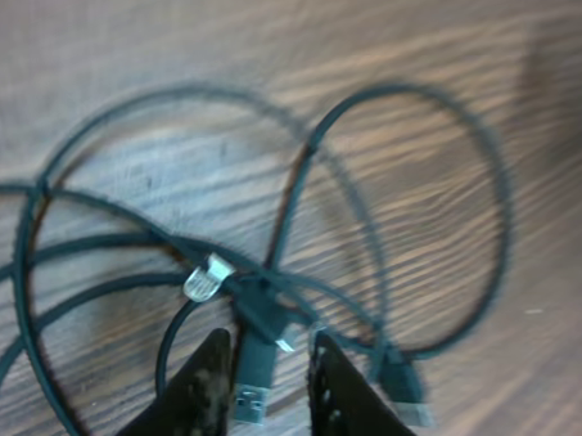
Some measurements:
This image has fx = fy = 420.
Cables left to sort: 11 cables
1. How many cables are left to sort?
11 cables
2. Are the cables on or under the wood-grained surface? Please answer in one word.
On
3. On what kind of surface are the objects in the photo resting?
A wood-grained surface
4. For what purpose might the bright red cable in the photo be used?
There is no bright red cable, as the cable in view is a dark bluish-green.
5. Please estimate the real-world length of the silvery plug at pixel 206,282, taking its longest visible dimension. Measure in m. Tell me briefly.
I'd put the silvery plug at pixel 206,282 at 0.017 m.
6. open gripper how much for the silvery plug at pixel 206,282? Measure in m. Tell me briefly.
Around 0.010 m across.
